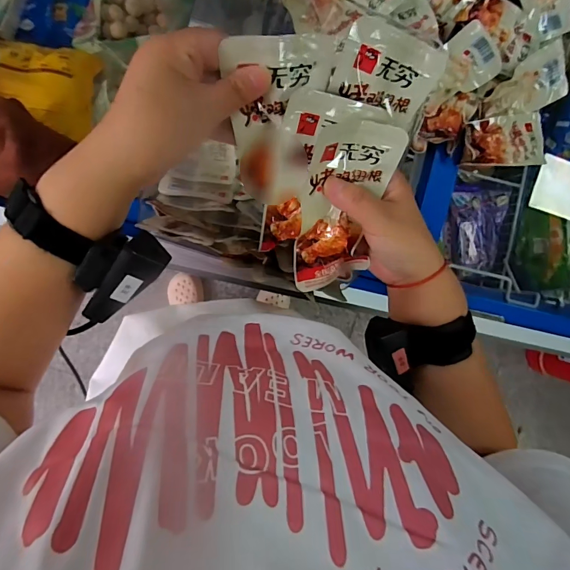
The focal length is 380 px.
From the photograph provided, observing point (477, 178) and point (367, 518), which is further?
point (477, 178)

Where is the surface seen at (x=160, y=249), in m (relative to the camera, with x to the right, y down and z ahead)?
(-0.089, -0.025, 0.269)

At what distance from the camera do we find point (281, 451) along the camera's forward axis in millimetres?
198

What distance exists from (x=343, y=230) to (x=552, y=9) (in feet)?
1.709

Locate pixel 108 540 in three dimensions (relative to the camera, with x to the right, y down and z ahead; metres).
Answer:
(-0.068, 0.098, 0.151)

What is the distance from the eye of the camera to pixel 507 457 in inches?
11.97

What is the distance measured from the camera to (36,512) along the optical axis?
6.19 inches

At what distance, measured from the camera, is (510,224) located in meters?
0.767

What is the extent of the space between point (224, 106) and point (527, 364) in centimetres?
158.7

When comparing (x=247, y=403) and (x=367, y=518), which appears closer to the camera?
(x=367, y=518)

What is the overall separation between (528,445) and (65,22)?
6.106 ft

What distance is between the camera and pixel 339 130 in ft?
0.909

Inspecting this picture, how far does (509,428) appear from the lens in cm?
36.2

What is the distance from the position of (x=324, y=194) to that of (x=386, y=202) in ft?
0.170

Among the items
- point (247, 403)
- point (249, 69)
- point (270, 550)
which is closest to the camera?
point (270, 550)

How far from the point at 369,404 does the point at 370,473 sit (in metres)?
0.041

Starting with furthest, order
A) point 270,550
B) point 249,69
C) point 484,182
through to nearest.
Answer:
point 484,182, point 249,69, point 270,550

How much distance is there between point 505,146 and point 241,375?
2.411ft

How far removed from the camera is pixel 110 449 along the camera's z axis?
0.176m

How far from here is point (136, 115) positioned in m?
0.226

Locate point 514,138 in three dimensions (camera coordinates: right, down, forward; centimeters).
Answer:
(42.6, -27.4, 71.3)

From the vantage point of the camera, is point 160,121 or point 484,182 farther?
point 484,182

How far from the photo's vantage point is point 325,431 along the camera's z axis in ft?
0.697
